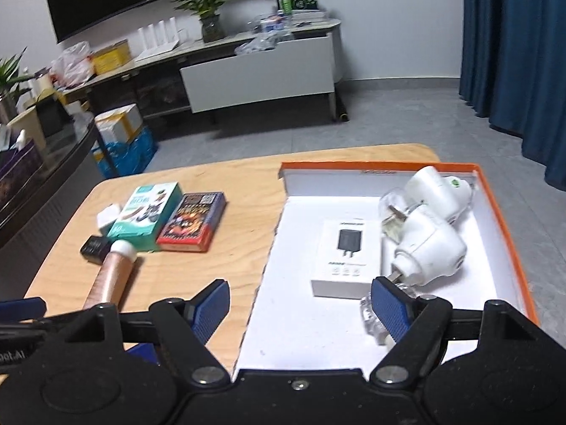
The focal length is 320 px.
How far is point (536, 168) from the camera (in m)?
0.97
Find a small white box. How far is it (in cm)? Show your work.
Location: (348, 255)
Endpoints: (317, 255), (380, 260)
Span in the image = sqrt((380 - 317)^2 + (260 - 255)^2) = 63 px
Real span ≈ 5.4 cm
Depth = focal length * real span / span in the image = 320 * 5.4 / 63 = 27.4 cm
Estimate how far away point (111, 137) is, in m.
1.11
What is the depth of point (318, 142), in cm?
127.3
